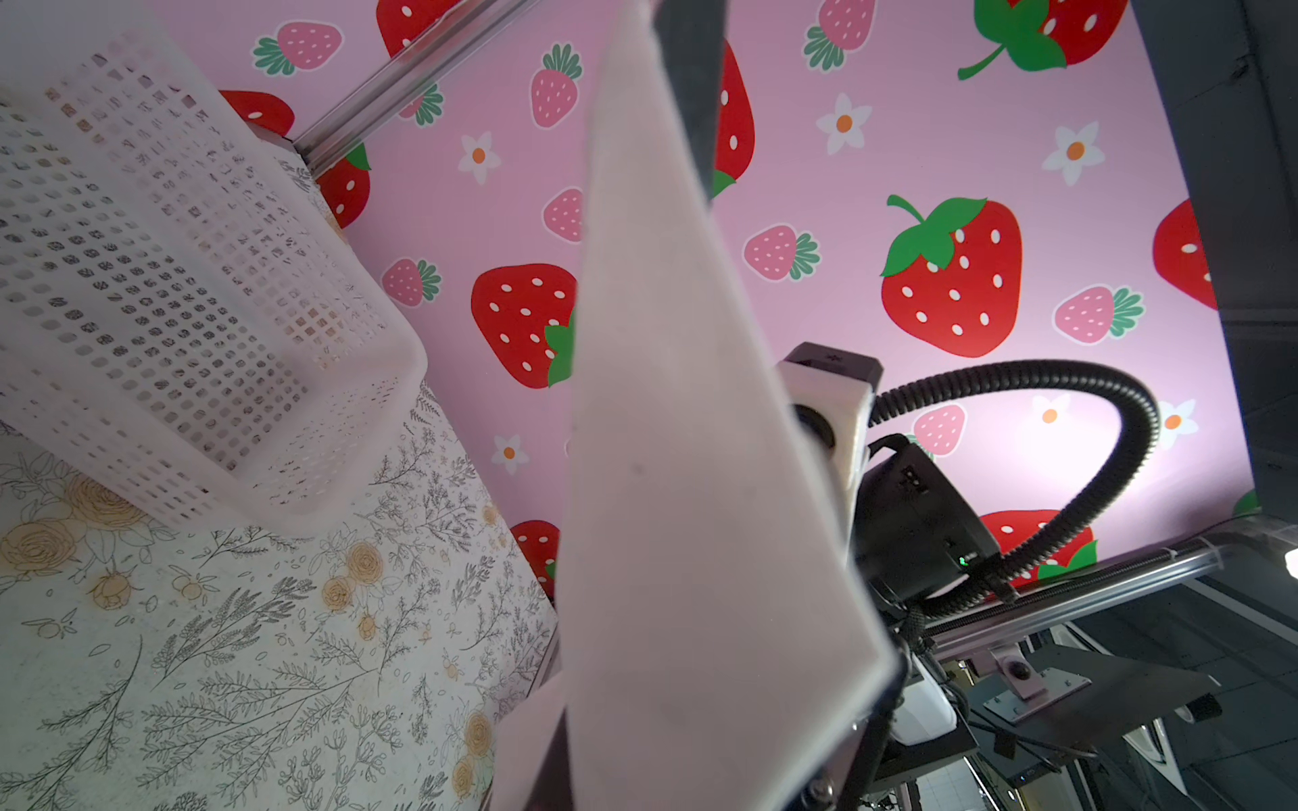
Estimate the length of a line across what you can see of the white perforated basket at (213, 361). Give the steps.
Physical size ~ 32.2 cm
Opposite edges: (213, 88), (213, 527)
Size in pixels = 527 - 88 = 439 px
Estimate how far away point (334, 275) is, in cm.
45.0
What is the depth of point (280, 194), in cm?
40.6
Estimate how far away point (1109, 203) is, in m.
0.532
